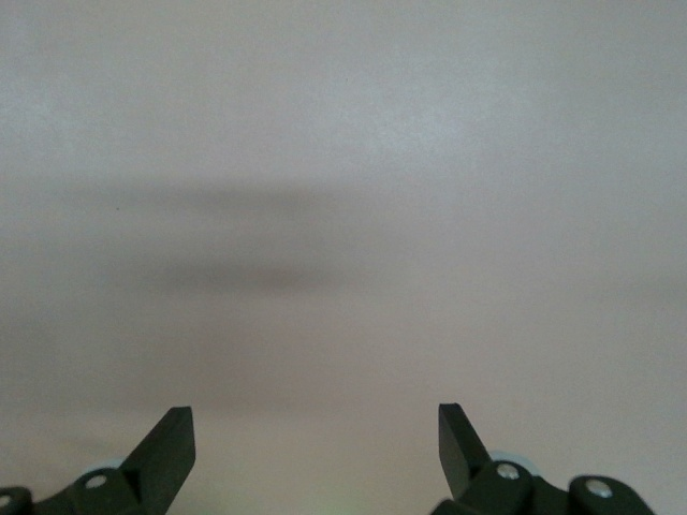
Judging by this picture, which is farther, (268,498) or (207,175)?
(268,498)

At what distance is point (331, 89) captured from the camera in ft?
1.599

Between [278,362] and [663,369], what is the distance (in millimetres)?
542

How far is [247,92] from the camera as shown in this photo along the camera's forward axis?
1.599ft

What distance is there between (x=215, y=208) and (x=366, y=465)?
0.428m

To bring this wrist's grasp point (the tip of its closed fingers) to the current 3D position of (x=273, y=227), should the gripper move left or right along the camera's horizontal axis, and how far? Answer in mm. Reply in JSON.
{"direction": "left", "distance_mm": 82}

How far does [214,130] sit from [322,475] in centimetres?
50.9

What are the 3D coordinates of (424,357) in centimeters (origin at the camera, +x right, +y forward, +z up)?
(10.8, 57.3, -13.6)

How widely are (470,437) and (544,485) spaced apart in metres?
0.023

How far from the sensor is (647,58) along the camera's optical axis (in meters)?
0.482

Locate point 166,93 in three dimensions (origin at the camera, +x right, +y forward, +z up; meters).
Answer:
(-0.211, 0.487, 0.195)

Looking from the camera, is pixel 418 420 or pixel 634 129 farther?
pixel 418 420

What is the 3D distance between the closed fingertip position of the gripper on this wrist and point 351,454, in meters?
0.501

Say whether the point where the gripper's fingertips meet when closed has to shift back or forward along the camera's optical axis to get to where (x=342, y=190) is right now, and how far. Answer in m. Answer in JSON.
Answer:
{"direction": "forward", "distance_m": 0.352}

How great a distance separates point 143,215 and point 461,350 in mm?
454

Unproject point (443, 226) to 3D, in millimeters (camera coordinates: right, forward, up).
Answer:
(124, 529, 41)

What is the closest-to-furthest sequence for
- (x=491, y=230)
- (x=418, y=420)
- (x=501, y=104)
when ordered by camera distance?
(x=501, y=104)
(x=491, y=230)
(x=418, y=420)

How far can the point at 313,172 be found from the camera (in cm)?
51.1

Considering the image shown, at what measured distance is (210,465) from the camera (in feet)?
2.006

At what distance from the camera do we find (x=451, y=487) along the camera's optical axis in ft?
0.450

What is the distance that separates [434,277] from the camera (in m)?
0.545

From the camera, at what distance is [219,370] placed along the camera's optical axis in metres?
0.574

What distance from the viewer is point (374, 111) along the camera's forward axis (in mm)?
494

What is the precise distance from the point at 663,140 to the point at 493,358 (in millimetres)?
347

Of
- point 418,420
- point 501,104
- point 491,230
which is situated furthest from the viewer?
point 418,420

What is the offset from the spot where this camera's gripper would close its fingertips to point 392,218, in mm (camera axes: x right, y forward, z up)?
(69, 362, 111)
